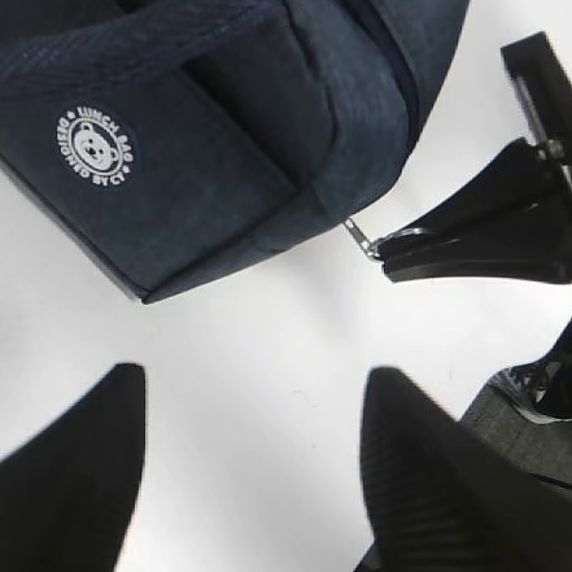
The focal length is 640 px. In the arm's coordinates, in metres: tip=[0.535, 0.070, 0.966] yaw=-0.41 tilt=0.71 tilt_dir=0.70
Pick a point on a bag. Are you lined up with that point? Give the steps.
Bag: at (197, 160)
Spot straight below the gripper: (102, 422)
Offset right in the image ≈ 0.010 m
Offset up in the image ≈ 0.088 m
Image right, in the arm's axes = (cos(yaw), sin(yaw)) = (cos(-0.41), sin(-0.41)) = (0.917, -0.399)
Image up, in the arm's axes = (-sin(yaw), cos(yaw)) = (0.399, 0.917)
Move = offset right * image right + offset up * image up = 0.010 * (0.917, -0.399) + 0.088 * (0.399, 0.917) = (0.044, 0.077) m
Target = tip + move = (0.535, 0.070) + (0.044, 0.077) = (0.579, 0.147) m
Length of the move = sqrt(0.044^2 + 0.077^2) = 0.089 m
Lined up (within 0.02 m)? 0.089 >= 0.02, so no
